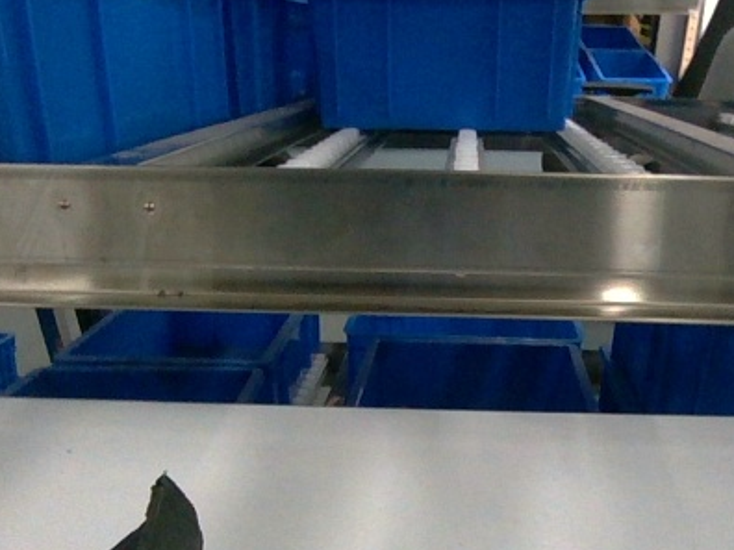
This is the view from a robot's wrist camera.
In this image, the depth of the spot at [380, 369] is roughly 119.4 centimetres.
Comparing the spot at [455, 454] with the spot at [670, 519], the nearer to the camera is the spot at [670, 519].
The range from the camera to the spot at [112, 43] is 63.6 centimetres.
